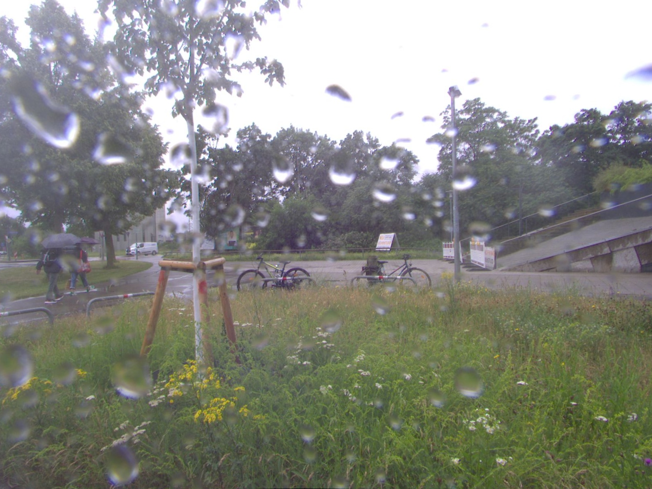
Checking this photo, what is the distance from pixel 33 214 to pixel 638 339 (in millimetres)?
26574

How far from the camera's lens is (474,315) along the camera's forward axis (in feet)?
19.7

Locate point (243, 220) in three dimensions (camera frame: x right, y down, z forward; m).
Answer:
(-10.80, -2.98, 51.77)

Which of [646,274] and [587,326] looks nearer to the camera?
[587,326]

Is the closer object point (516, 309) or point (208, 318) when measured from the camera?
point (516, 309)

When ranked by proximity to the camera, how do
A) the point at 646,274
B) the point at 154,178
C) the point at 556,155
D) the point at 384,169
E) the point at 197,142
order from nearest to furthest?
the point at 197,142
the point at 646,274
the point at 154,178
the point at 556,155
the point at 384,169

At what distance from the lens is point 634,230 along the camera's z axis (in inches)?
545

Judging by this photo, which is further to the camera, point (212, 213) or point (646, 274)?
point (212, 213)

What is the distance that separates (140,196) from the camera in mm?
24706

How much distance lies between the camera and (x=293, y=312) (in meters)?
6.38

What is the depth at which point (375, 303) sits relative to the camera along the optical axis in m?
6.87

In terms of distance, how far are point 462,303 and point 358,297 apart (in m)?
1.79

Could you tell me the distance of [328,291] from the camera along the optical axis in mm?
8334

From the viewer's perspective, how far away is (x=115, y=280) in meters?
16.2

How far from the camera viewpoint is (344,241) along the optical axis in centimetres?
4088

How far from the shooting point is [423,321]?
20.1 ft

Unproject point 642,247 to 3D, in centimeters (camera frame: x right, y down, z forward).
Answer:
(1007, 10, 1343)

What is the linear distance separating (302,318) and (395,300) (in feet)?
7.62

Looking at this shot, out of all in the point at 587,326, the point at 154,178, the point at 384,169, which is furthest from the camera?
the point at 384,169

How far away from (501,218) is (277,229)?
21.9 m

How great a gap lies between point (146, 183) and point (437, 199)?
28.9 metres

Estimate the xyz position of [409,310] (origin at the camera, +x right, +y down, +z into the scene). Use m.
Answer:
(1.28, 0.97, 6.23)

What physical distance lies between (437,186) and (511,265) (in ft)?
95.2
